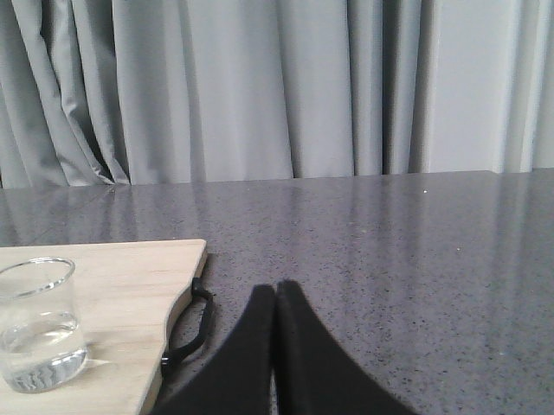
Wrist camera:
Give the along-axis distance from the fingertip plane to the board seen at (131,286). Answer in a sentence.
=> The approach depth from the fingertips to the board seen at (131,286) is about 20.8cm.
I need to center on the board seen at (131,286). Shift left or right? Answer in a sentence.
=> The side of the gripper that the board seen at (131,286) is on is the left.
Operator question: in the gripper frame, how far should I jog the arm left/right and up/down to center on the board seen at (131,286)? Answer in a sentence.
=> In the end effector's frame, pointing the fingers straight at the board seen at (131,286) calls for a shift of 12.1cm to the left and 12.2cm down.
